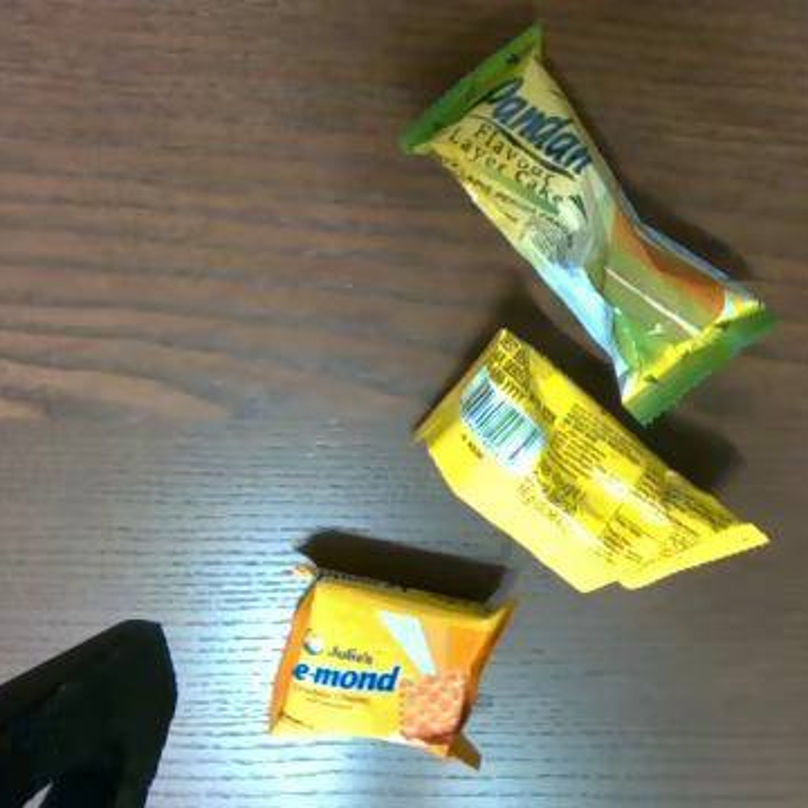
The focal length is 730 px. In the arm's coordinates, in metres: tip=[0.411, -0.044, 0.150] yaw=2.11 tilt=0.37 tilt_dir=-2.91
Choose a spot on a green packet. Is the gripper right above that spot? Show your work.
Green packet: at (663, 310)
Going straight down, the gripper lands at: (448, 465)
Gap right in the picture ≈ 0.063 m
Gap up in the picture ≈ 0.049 m
Picture right, in the arm's axes = (cos(yaw), sin(yaw)) = (cos(2.11), sin(2.11)) = (-0.513, 0.858)
Picture up, in the arm's axes = (-sin(yaw), cos(yaw)) = (-0.858, -0.513)
Move = gap right · picture right + gap up · picture up = 0.063 · (-0.513, 0.858) + 0.049 · (-0.858, -0.513) = (-0.074, 0.029) m
Target = tip + move = (0.411, -0.044) + (-0.074, 0.029) = (0.337, -0.015) m
Distance to move = √((-0.074)² + 0.029²) = 0.079 m
Lined up (within 0.02 m)? 0.079 ≥ 0.02, so no
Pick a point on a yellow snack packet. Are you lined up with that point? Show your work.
Yellow snack packet: at (544, 463)
Going straight down, the gripper lands at: (448, 465)
Gap right in the picture ≈ 0.029 m
Gap up in the picture ≈ 0.001 m
Picture right, in the arm's axes = (cos(yaw), sin(yaw)) = (cos(2.11), sin(2.11)) = (-0.513, 0.858)
Picture up, in the arm's axes = (-sin(yaw), cos(yaw)) = (-0.858, -0.513)
Move = gap right · picture right + gap up · picture up = 0.029 · (-0.513, 0.858) + 0.001 · (-0.858, -0.513) = (-0.016, 0.024) m
Target = tip + move = (0.411, -0.044) + (-0.016, 0.024) = (0.395, -0.020) m
Distance to move = √((-0.016)² + 0.024²) = 0.029 m
Lined up (within 0.02 m)? 0.029 ≥ 0.02, so no
